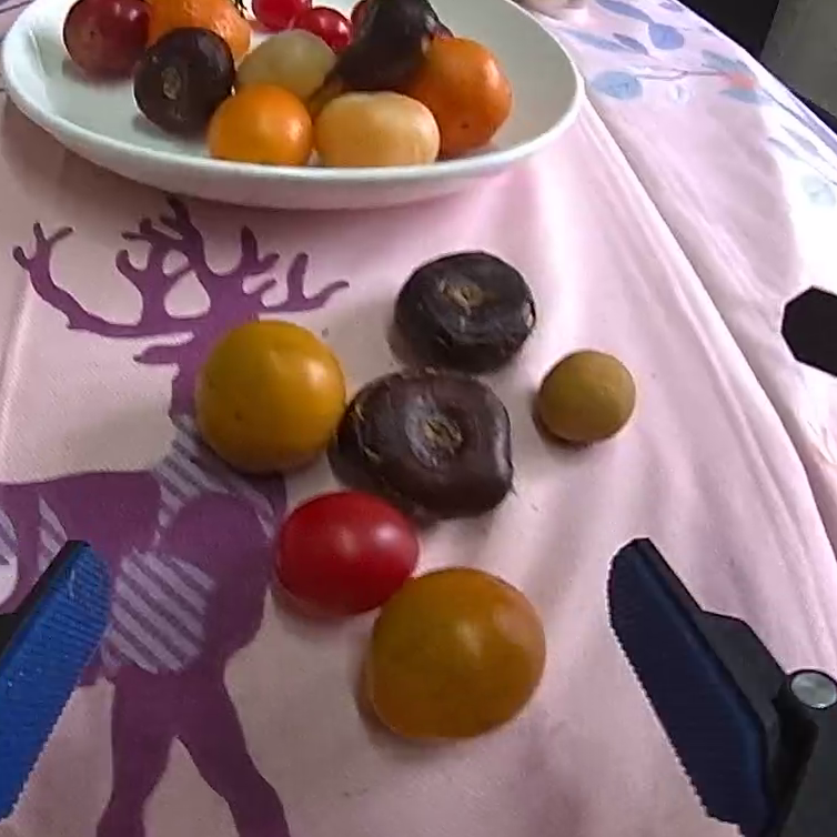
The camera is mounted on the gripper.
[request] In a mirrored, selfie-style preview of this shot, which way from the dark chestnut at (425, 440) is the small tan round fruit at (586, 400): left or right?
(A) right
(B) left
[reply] (B) left
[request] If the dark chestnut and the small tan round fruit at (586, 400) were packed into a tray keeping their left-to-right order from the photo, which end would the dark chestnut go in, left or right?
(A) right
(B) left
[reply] (B) left
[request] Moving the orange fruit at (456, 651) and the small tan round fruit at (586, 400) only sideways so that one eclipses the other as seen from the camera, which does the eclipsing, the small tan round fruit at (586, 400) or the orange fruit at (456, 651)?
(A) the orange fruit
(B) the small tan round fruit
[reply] (A) the orange fruit
